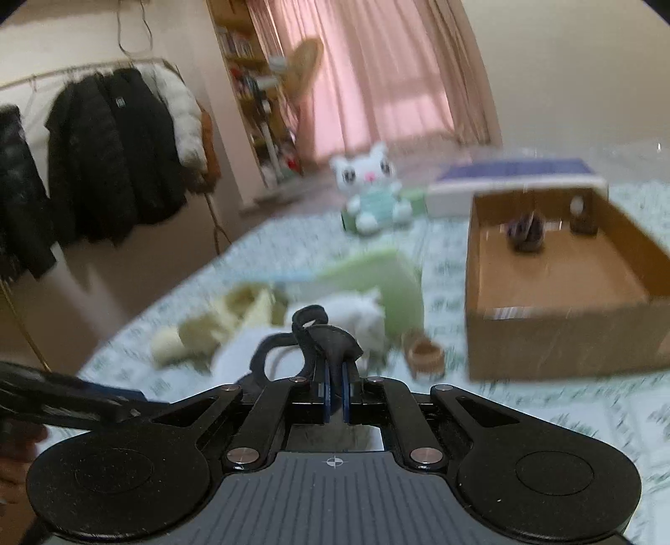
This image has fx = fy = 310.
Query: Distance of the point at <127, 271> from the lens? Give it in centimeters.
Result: From the viewpoint of this photo, the point at <127, 271> is 124.6cm away.
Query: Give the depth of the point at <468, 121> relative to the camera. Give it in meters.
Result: From where the picture was taken, the point at <468, 121> is about 1.665m away.
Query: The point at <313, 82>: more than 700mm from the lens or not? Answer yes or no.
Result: yes
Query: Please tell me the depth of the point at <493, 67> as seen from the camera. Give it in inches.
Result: The point at <493, 67> is at a depth of 37.4in.
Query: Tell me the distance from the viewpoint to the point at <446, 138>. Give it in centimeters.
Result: In this image, the depth of the point at <446, 138> is roughly 183.8cm.
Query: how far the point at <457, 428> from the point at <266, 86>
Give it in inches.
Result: From the point at <457, 428> to the point at <266, 86> it is 77.3in.
